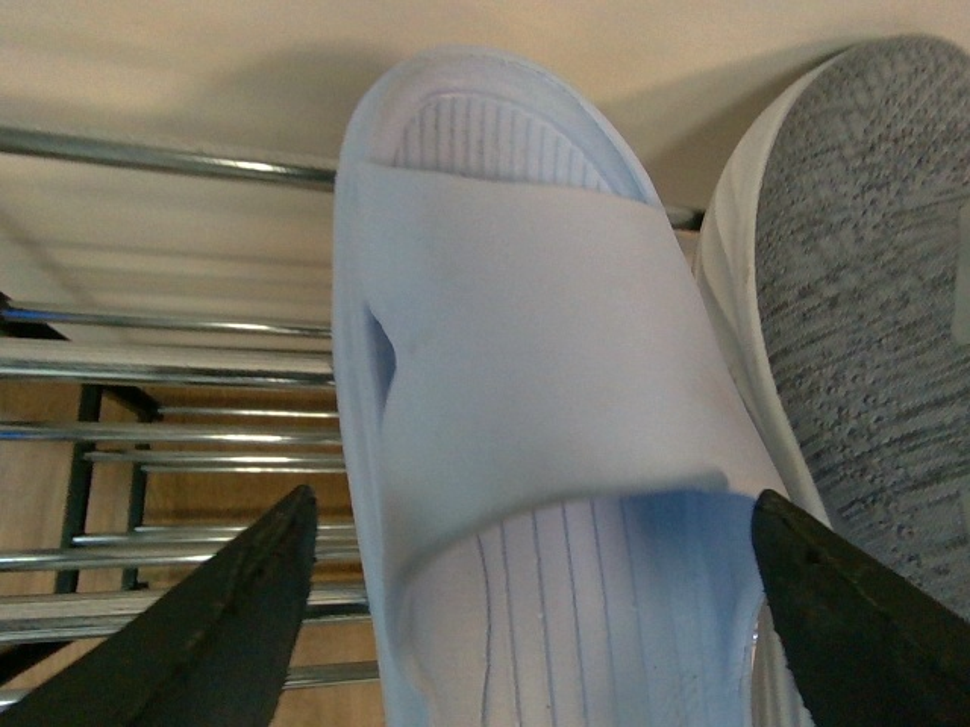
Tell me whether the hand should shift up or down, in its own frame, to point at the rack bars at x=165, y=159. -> Up.
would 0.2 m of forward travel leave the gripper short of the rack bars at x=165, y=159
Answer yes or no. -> No.
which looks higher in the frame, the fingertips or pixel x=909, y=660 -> The fingertips.
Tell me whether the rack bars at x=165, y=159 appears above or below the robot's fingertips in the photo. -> Above.
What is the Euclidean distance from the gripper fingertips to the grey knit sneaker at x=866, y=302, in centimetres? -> Around 11.3 cm.
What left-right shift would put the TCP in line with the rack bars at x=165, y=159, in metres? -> Left: 0.091 m.
